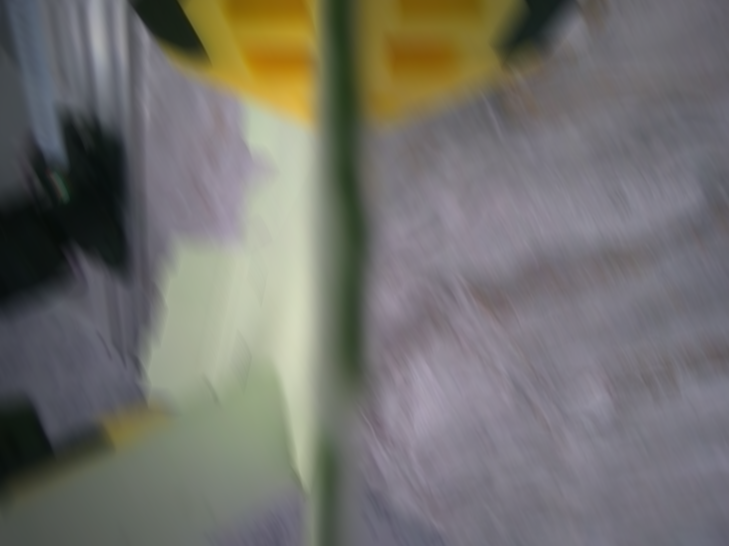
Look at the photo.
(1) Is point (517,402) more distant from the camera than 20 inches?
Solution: no
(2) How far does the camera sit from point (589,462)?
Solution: Point (589,462) is at a depth of 16.3 inches.
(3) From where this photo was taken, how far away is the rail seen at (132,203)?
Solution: The estimated depth of the rail seen at (132,203) from the camera is 18.8 inches.
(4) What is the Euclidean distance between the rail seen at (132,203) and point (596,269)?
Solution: The 3D distance between the rail seen at (132,203) and point (596,269) comes to 17.6 inches.
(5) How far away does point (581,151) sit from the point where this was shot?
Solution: Point (581,151) is at a depth of 10.6 inches.
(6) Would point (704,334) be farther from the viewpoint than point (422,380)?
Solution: no
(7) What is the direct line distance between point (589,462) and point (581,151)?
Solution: distance from point (589,462) to point (581,151) is roughly 11.8 inches
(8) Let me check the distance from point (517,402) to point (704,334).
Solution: The vector from point (517,402) to point (704,334) has a length of 6.3 inches.
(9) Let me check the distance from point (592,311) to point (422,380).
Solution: Taking depth into account, point (592,311) and point (422,380) are 7.1 inches apart.
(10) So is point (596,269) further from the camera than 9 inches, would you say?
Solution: yes
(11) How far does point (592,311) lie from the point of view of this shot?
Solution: Seen from the camera, point (592,311) lies at a depth of 12.8 inches.
